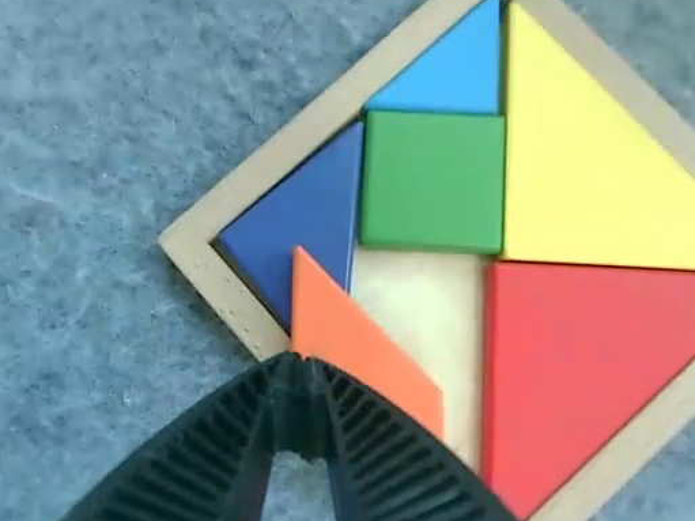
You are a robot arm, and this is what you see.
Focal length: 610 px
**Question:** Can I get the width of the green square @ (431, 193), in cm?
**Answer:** 3.5 centimetres wide.

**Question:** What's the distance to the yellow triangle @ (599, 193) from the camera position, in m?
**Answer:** About 0.155 metres.

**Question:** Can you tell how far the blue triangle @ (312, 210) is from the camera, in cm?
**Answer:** Maybe 15.5 centimetres.

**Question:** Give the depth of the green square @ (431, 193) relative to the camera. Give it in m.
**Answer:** 0.155 metres from the camera.

